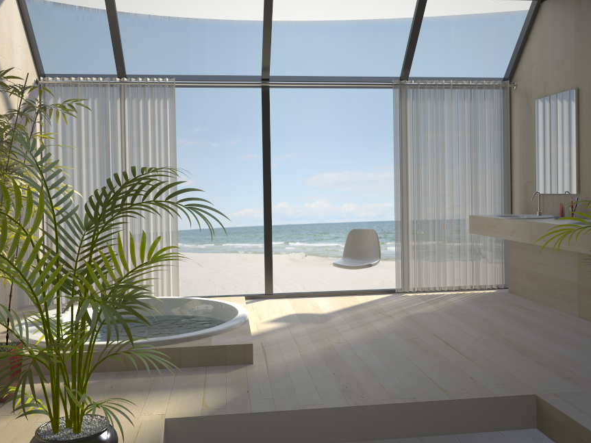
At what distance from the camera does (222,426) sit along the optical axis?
2894 millimetres

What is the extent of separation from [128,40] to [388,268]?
8901mm

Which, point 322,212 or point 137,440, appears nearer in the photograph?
point 137,440

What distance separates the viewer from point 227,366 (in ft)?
12.1

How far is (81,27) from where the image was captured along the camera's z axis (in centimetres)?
1452

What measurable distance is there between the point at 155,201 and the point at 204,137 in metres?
13.9

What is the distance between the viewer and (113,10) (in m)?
5.13

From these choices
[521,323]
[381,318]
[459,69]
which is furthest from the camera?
[459,69]

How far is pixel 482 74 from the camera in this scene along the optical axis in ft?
50.9

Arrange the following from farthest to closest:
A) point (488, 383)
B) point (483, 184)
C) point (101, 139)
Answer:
point (483, 184)
point (101, 139)
point (488, 383)

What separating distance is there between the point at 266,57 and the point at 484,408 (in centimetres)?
376

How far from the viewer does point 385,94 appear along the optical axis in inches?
628

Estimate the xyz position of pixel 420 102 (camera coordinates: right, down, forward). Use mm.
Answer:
(1235, -1174, 5907)

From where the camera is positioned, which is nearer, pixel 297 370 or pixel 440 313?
pixel 297 370

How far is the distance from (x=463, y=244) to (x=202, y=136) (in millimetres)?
10902

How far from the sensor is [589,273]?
4628mm

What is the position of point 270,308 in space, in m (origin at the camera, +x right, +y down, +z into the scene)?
(-0.22, 0.77, 5.43)

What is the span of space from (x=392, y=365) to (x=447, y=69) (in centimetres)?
1344

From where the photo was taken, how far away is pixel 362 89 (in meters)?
16.0

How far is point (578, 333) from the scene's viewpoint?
14.1ft

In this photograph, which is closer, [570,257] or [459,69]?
[570,257]

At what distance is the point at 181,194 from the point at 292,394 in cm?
1299

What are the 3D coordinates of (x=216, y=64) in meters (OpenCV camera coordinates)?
(-2.08, -4.13, 15.78)
